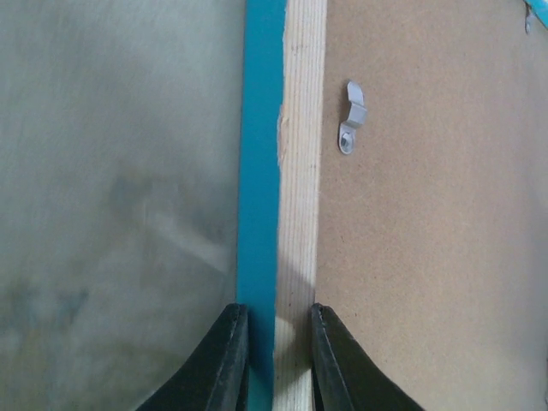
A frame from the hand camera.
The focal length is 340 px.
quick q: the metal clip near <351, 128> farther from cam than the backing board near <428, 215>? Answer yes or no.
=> No.
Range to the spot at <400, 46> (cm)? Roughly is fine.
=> 14 centimetres.
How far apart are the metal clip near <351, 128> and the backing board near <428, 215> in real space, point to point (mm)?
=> 65 millimetres.
